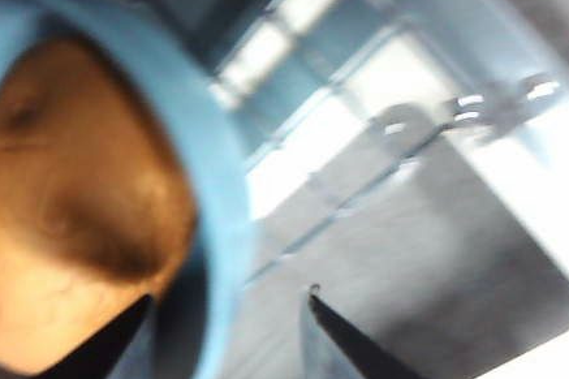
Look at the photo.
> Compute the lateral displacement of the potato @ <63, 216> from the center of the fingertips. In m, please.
Left 0.039 m
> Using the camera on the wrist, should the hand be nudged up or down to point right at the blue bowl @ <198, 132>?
Up
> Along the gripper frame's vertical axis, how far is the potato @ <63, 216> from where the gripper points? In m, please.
Up 0.019 m
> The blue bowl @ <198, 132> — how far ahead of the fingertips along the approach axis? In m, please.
0.005 m
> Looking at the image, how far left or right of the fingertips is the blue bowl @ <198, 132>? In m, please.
Left 0.007 m
